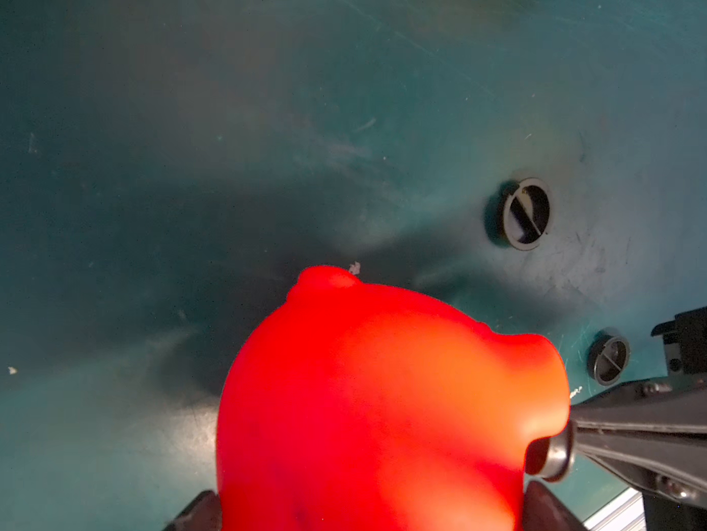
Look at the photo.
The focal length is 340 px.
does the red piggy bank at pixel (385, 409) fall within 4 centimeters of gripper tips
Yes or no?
Yes.
